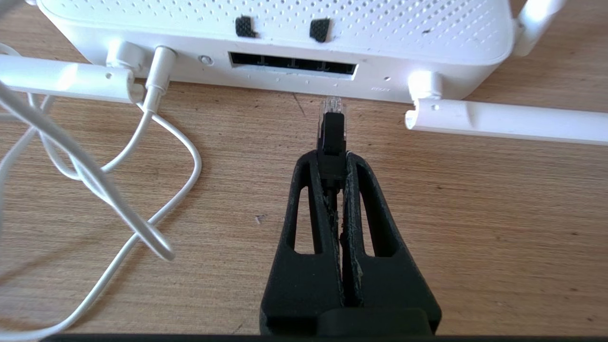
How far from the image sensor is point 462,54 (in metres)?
0.128

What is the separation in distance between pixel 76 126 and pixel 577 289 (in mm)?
242

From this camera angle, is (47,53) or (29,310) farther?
(47,53)

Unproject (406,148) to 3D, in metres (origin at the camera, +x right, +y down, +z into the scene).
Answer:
(0.050, -0.013, 0.153)

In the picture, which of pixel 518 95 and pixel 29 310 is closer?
pixel 29 310

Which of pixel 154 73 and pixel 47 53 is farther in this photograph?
pixel 47 53

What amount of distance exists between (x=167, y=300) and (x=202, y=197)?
0.044 m

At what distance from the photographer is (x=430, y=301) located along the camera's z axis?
2.75 inches

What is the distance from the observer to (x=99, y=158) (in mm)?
142

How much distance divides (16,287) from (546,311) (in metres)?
0.222

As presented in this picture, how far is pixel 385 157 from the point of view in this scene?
0.493 ft

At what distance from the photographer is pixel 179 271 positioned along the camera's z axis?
0.129 m

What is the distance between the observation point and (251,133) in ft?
0.491

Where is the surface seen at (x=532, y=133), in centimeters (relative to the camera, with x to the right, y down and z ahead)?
(9.8, -1.8, 13.2)

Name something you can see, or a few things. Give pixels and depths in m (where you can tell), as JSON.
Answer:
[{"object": "ethernet cable", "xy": [333, 133]}, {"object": "router", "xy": [285, 29], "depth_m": 0.126}]

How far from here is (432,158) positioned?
0.151 metres

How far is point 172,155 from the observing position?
0.473 feet

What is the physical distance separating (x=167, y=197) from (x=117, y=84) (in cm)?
5.1
